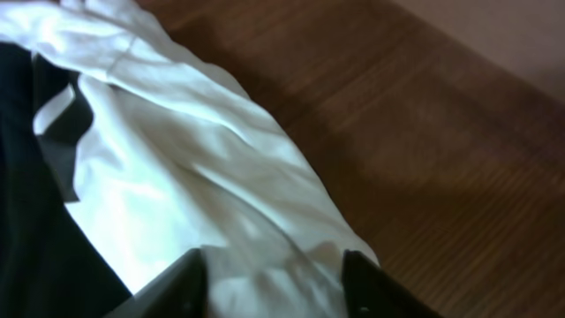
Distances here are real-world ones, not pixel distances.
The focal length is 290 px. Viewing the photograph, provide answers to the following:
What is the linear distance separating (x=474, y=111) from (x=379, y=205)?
83mm

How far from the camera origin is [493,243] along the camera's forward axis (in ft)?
0.452

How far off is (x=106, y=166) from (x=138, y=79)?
44 mm

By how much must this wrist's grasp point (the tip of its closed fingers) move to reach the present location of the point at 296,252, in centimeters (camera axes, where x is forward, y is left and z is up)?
(0.4, -0.6, 0.3)

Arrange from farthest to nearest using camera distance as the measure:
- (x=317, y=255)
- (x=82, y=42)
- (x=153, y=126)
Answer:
(x=82, y=42), (x=153, y=126), (x=317, y=255)

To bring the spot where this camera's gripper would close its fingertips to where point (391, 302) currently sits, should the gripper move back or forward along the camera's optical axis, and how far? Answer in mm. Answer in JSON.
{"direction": "back", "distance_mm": 34}

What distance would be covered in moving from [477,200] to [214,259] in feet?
0.445

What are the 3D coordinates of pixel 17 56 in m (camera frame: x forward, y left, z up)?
(0.158, 0.146, 0.056)

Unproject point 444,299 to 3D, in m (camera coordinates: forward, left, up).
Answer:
(0.131, -0.076, -0.065)

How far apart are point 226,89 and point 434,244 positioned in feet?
0.417

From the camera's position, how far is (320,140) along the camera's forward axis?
172 millimetres

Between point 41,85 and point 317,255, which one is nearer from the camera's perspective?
point 317,255

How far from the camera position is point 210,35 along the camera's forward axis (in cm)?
22.0

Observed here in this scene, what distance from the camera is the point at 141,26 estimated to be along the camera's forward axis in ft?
0.517

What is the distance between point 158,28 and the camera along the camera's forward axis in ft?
0.546

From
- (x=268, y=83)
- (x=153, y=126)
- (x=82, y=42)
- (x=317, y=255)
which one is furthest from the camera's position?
(x=268, y=83)

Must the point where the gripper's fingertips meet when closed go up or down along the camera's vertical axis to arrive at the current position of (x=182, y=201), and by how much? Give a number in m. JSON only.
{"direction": "up", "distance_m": 0.019}

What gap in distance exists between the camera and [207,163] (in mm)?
114

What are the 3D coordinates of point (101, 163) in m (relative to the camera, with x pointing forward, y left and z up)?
(0.114, 0.071, -0.002)

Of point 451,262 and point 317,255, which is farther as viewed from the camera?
point 451,262

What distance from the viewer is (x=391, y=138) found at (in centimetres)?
16.7

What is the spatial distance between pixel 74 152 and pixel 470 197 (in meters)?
0.191

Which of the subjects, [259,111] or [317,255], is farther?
[259,111]

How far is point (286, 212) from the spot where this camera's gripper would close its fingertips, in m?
0.018

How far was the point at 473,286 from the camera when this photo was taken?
13.2 centimetres

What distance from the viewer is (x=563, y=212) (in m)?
0.140

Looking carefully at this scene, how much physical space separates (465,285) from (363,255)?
8.4 centimetres
